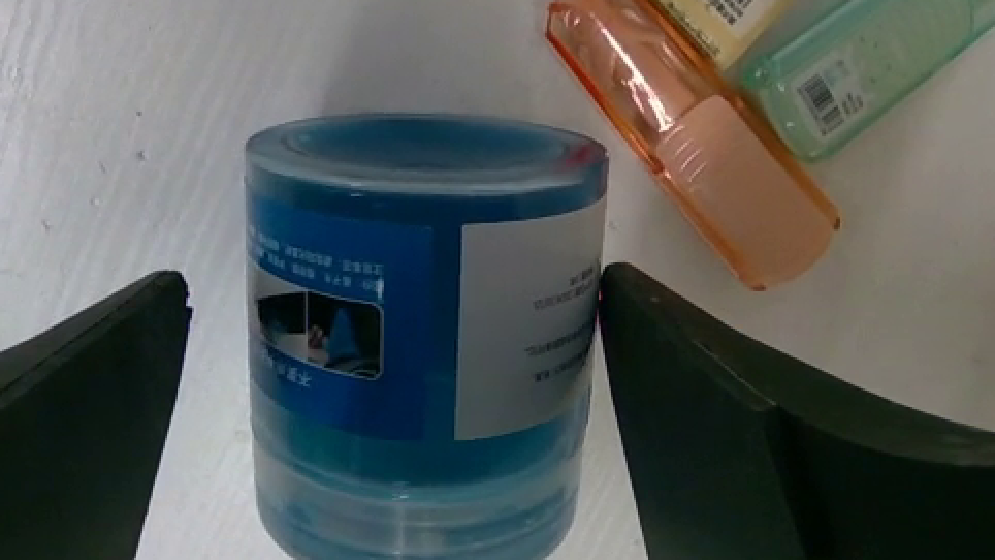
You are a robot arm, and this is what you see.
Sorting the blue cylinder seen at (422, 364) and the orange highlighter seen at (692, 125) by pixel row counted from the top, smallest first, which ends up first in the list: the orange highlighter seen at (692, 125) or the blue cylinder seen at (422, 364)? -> the orange highlighter
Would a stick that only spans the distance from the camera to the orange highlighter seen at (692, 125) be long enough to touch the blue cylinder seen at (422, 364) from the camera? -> yes
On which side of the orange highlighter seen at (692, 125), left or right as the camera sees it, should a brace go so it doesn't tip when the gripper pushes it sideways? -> right
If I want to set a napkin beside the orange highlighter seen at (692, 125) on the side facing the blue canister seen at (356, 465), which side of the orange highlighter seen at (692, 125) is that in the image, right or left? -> left
